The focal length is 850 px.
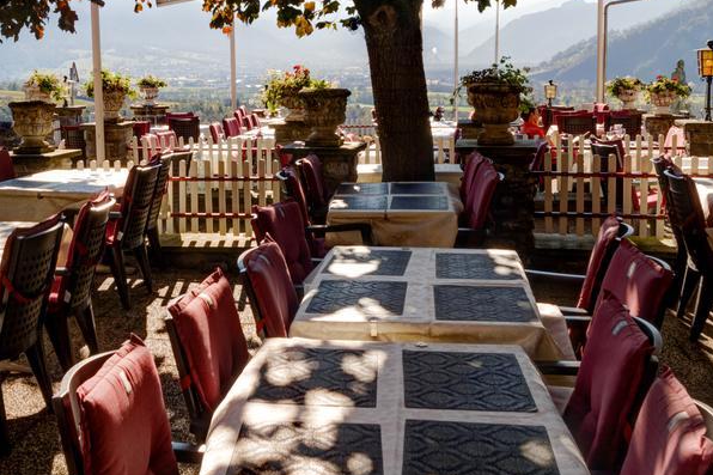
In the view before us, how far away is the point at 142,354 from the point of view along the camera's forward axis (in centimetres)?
227

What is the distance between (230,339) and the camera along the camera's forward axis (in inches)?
117

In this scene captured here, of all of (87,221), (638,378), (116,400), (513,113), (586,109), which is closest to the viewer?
(116,400)

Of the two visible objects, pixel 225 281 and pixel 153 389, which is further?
pixel 225 281

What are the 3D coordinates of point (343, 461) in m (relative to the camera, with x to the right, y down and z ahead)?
(-0.03, 0.52, 2.04)

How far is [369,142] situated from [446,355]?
24.0 feet

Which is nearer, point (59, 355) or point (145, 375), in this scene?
point (145, 375)

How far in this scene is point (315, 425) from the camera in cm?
222

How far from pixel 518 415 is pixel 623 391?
299 millimetres

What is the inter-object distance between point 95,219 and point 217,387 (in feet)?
7.77

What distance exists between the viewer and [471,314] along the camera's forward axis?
10.9 ft

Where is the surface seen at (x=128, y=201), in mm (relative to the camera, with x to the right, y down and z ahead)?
(-1836, -285, 6693)

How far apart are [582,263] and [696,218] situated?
238 centimetres

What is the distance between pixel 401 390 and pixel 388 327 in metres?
0.68

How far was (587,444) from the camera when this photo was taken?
2.60 m

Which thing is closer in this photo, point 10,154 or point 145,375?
point 145,375

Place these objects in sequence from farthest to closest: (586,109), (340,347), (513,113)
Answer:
(586,109) > (513,113) > (340,347)

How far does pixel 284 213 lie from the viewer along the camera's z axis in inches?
178

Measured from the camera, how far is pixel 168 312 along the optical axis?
2.53 m

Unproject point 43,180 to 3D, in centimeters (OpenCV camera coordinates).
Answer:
(-281, -51, 737)

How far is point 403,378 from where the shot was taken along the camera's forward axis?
102 inches

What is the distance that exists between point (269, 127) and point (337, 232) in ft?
26.2

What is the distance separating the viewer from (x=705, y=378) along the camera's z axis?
5231mm
